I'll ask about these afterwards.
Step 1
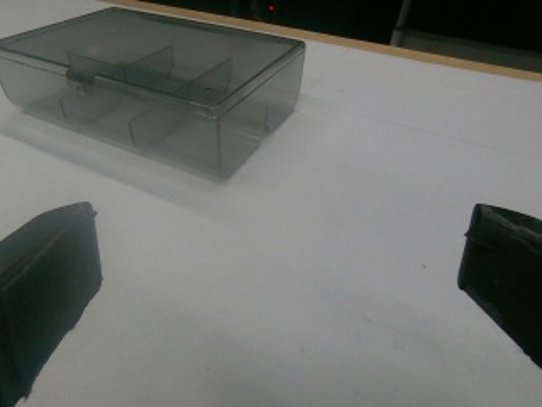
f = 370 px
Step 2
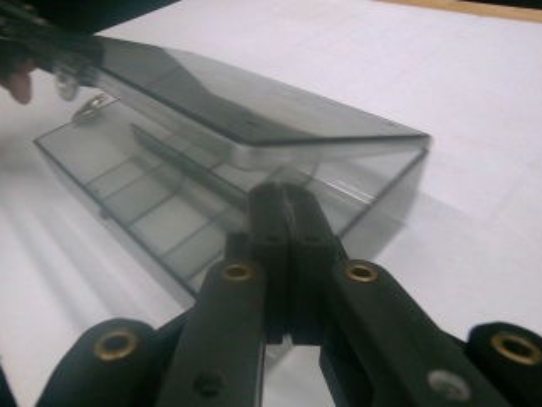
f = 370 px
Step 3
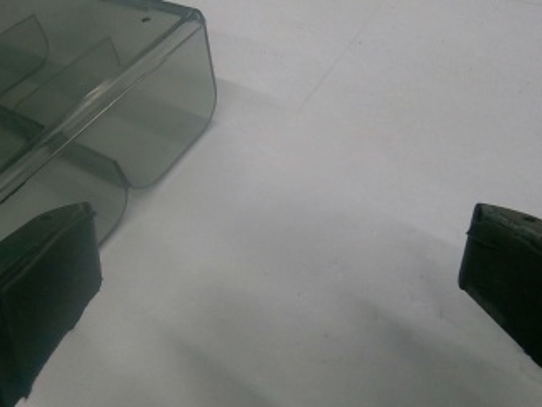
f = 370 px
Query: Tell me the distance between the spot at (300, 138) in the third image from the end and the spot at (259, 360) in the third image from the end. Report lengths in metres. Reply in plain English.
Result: Between the spot at (300, 138) in the third image from the end and the spot at (259, 360) in the third image from the end, the distance is 0.163 m.
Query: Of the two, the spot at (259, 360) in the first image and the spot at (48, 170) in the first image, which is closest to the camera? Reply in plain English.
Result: From the camera's viewpoint, the closer of the spot at (259, 360) in the first image and the spot at (48, 170) in the first image is the spot at (259, 360) in the first image.
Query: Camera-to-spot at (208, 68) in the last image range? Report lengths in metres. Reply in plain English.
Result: The range from the camera to the spot at (208, 68) in the last image is 0.152 m.
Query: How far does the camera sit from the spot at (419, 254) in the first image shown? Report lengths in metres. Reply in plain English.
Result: The scene depth at the spot at (419, 254) in the first image shown is 0.186 m.
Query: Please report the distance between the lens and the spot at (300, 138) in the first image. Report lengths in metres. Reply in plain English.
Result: From the lens, the spot at (300, 138) in the first image is about 0.261 m away.
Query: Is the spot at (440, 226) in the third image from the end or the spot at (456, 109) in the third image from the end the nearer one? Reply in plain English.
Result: When the spot at (440, 226) in the third image from the end and the spot at (456, 109) in the third image from the end are compared by distance to the camera, the closer is the spot at (440, 226) in the third image from the end.
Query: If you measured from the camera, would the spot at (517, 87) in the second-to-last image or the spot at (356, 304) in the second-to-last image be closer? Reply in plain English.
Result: In the comparison between the spot at (517, 87) in the second-to-last image and the spot at (356, 304) in the second-to-last image, the closer to the camera is the spot at (356, 304) in the second-to-last image.
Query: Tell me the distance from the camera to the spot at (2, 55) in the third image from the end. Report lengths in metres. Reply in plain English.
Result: Along the camera's viewing axis, the spot at (2, 55) in the third image from the end is 0.225 m out.
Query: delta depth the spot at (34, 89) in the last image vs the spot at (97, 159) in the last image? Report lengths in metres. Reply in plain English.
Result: The spot at (34, 89) in the last image sits deeper in the scene than the spot at (97, 159) in the last image, by 0.076 m.
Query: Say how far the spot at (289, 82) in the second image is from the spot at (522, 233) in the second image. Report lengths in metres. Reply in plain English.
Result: Between the spot at (289, 82) in the second image and the spot at (522, 233) in the second image, the distance is 0.213 m.
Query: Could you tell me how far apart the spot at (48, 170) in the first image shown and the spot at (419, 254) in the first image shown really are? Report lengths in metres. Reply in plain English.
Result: A straight line from the spot at (48, 170) in the first image shown to the spot at (419, 254) in the first image shown would be 0.214 m long.
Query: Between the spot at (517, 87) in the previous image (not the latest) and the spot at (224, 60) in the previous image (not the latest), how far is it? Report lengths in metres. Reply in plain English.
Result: Straight-line distance, the spot at (224, 60) in the previous image (not the latest) to the spot at (517, 87) in the previous image (not the latest): 0.256 m.
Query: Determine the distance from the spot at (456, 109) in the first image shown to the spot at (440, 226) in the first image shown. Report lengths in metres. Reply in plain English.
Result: The segment joining the spot at (456, 109) in the first image shown and the spot at (440, 226) in the first image shown has a length of 0.156 m.
